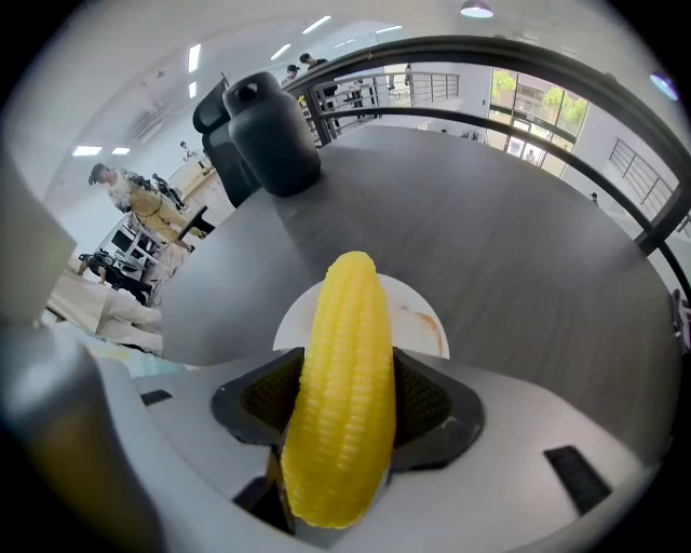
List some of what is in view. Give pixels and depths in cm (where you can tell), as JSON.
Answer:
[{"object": "small white plate", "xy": [423, 319], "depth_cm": 14.0}, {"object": "yellow corn cob", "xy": [340, 388], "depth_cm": 6.7}, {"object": "dark flask", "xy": [269, 129]}]

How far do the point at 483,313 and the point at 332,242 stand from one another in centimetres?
19.4

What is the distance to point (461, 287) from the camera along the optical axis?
145mm

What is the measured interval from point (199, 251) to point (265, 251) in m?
0.256

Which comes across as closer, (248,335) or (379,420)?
(379,420)

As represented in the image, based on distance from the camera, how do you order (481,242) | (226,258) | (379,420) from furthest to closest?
(226,258), (481,242), (379,420)

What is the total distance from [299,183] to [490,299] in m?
0.356

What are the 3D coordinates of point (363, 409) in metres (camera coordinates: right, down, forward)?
(0.008, 0.061, 0.062)

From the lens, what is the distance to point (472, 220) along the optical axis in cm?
17.5

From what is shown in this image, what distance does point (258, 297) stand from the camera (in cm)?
21.1

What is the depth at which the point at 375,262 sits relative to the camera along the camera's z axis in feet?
0.610

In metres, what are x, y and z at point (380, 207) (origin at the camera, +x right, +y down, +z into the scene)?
(0.051, -0.099, 0.226)

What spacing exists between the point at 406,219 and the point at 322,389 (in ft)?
0.680

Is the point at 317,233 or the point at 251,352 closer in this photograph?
the point at 251,352

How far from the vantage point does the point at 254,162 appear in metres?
0.243

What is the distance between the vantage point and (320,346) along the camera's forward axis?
3.22 inches

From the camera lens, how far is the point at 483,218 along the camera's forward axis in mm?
172

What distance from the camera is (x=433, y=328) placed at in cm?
13.4
